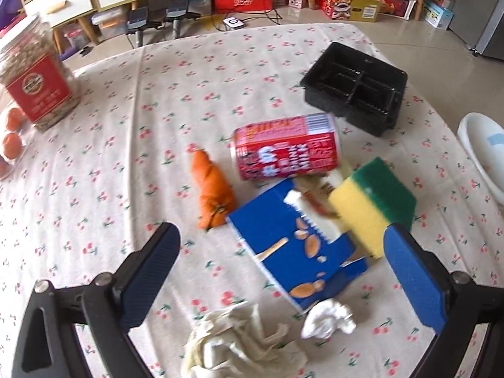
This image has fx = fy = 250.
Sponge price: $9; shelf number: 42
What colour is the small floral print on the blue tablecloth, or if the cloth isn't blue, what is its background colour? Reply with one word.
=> White
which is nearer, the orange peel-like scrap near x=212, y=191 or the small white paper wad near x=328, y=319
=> The small white paper wad
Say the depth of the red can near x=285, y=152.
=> 19.5 cm
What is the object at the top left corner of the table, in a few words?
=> A clear jar with a red label
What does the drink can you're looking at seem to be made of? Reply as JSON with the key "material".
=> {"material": "metal"}
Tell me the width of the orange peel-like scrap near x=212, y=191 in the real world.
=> 3.0 cm
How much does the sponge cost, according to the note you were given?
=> The sponge costs $9.
